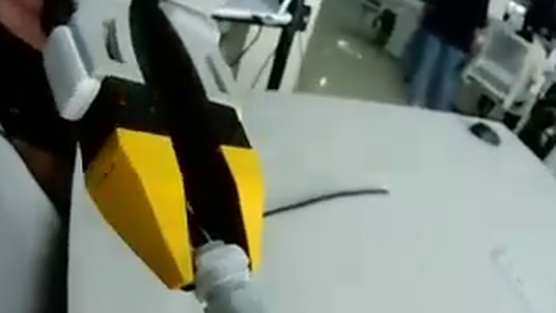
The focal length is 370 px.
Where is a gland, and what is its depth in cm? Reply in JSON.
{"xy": [229, 287], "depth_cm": 10.8}
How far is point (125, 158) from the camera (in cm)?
10.7
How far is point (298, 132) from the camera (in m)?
0.613
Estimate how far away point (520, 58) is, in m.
2.135
